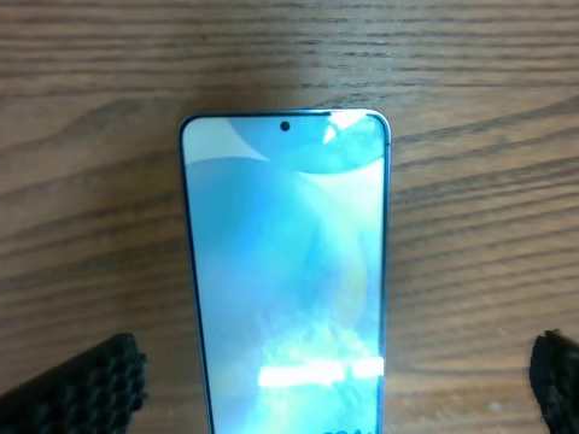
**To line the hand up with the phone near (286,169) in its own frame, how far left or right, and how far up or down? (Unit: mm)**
14 mm left, then 26 mm up.

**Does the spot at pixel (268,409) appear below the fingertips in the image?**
Yes.

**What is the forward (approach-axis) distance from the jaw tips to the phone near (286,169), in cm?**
6.1 cm.

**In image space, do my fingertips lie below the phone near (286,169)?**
Yes.

